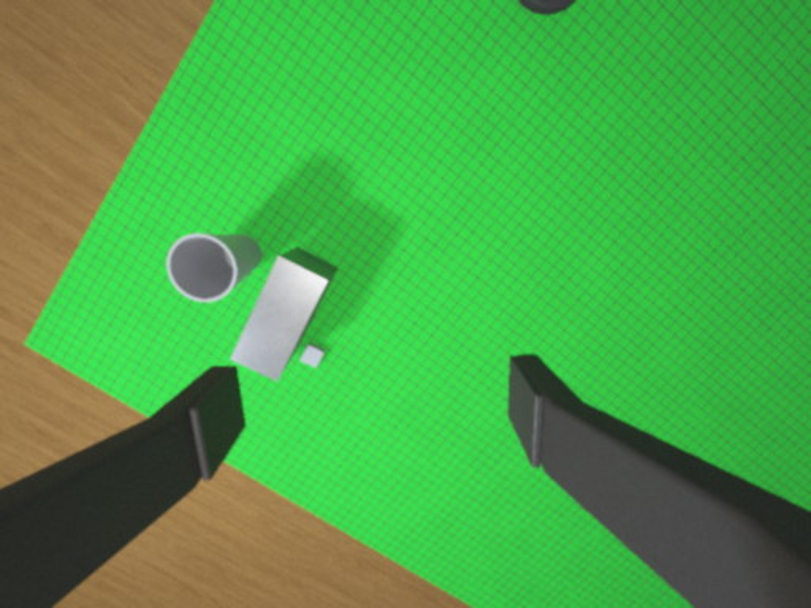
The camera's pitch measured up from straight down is 14 degrees.
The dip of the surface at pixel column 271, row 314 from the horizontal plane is 0 degrees.
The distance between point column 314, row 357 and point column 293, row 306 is 0.113 meters.
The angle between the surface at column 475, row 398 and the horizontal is 0 degrees.
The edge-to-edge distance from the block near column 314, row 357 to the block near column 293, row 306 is 0.010 meters.
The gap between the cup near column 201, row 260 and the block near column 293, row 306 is 0.024 meters.
